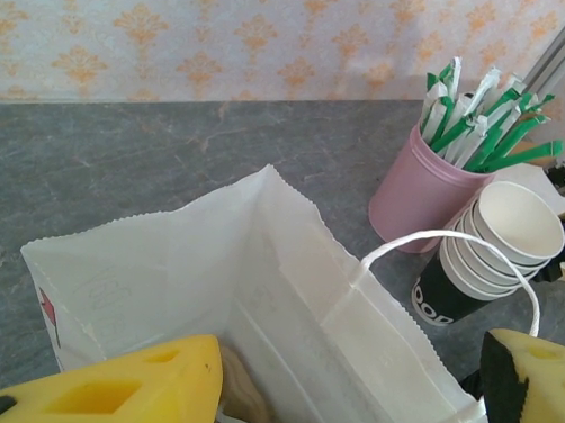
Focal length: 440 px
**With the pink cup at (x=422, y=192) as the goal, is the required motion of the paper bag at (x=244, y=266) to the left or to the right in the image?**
right

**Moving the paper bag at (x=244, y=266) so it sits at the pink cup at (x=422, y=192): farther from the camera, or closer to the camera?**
farther

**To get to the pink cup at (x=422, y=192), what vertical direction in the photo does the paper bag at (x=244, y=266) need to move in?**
up

